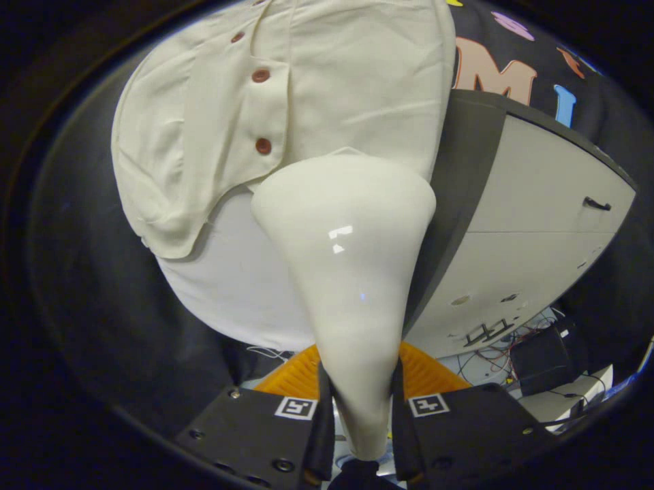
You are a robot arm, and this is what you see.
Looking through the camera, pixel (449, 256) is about 22.6 centimeters away.
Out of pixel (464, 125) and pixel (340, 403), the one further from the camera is pixel (464, 125).
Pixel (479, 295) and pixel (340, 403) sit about 33.3 centimeters from each other.
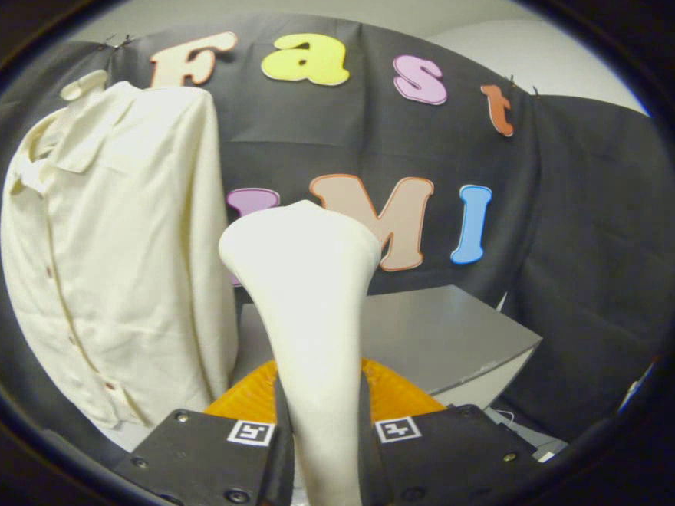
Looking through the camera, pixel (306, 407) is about 9.3 centimeters away.
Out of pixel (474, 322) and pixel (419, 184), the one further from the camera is pixel (419, 184).
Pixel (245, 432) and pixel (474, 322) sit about 49.5 centimeters from each other.
